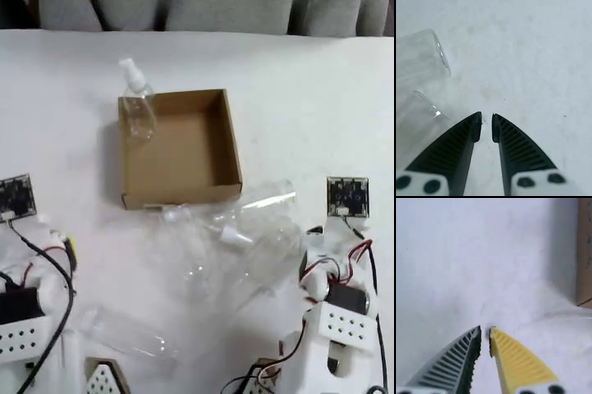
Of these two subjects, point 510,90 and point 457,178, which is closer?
point 457,178

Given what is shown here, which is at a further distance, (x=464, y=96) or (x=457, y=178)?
(x=464, y=96)

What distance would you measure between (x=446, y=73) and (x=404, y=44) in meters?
0.050

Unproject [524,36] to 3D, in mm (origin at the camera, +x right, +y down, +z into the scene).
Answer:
(35, -70, 210)

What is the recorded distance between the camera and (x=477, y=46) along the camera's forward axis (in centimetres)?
19.7

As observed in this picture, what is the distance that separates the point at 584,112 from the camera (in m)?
0.196

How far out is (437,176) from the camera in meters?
0.075

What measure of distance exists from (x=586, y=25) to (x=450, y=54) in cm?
17.1

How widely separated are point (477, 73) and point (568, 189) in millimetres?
140

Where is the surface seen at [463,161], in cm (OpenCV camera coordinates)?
(-1.6, 3.3, 9.6)

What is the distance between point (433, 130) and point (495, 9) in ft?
0.497

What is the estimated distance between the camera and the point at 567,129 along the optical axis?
187 mm

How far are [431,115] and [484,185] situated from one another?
7.8 cm

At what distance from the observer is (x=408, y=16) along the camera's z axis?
0.195 m

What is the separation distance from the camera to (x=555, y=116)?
189 mm

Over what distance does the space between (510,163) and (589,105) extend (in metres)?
0.147

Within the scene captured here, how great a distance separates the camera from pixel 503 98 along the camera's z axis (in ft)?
0.609

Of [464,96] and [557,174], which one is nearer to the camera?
[557,174]

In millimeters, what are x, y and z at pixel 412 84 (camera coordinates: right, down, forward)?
(-77, -13, 175)

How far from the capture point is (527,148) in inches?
3.90

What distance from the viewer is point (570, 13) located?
23.2cm
